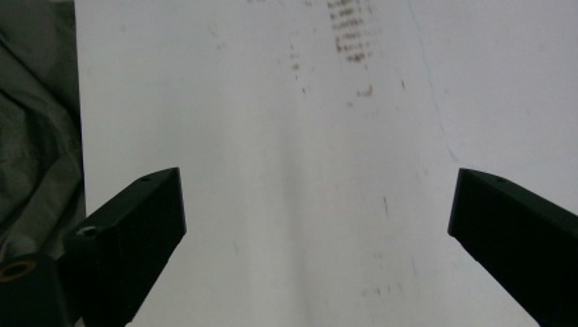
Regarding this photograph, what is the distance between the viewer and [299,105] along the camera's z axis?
0.253m

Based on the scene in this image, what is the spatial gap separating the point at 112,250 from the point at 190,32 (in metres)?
0.243

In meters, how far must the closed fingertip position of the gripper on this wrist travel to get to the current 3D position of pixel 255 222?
0.135

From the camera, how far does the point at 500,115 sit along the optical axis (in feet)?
0.852

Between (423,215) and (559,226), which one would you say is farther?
(423,215)

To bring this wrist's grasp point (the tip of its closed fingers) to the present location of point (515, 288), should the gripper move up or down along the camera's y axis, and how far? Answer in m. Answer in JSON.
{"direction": "down", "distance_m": 0.025}

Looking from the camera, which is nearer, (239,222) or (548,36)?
(239,222)

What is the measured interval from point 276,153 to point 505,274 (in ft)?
0.609

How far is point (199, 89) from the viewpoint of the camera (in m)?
0.252

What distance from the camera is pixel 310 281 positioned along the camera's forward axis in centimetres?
23.1

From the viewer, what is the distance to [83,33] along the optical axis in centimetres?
25.6

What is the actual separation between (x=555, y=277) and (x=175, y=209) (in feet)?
0.321

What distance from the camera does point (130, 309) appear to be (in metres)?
0.069

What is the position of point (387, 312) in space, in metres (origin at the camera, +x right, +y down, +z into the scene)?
(0.077, 0.116, 0.229)

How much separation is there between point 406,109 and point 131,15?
25.6cm

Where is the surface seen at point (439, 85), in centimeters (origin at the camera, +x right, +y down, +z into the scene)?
(13.4, -6.9, 26.2)

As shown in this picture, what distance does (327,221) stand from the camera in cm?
23.9

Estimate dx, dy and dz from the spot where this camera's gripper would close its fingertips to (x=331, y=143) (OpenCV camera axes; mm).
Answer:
(28, -23, 137)

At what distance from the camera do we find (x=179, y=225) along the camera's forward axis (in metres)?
0.095

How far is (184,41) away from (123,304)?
0.796 ft

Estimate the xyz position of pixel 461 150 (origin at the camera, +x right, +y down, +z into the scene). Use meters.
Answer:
(0.148, -0.011, 0.253)

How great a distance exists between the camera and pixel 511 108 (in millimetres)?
261

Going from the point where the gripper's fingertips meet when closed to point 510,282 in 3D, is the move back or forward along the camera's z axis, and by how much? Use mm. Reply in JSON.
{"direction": "back", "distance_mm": 37}

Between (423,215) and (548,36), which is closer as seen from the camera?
(423,215)

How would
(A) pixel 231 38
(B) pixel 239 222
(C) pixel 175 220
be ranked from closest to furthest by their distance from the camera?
(C) pixel 175 220 → (B) pixel 239 222 → (A) pixel 231 38

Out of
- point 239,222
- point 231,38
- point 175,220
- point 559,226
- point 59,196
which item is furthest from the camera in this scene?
point 59,196

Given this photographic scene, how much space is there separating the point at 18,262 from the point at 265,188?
0.186m
